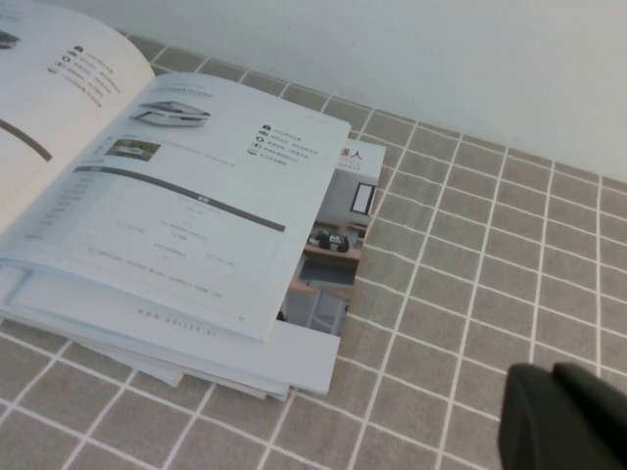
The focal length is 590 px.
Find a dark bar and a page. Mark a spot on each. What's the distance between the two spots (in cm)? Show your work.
Dark bar: pixel (133, 175), depth ≈ 47.6 cm
Page: pixel (186, 211), depth ≈ 45.9 cm
Difference across the image ≈ 5.4 cm
Depth difference = 47.6 - 45.9 = 1.7 cm
Total distance = sqrt(difference across the image^2 + depth difference^2) = sqrt(5.4^2 + 1.7^2) = 5.7 cm
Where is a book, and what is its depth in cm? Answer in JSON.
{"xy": [164, 198], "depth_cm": 46.4}
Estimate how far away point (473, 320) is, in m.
0.452
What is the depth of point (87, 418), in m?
0.349
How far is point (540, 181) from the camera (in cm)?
59.6
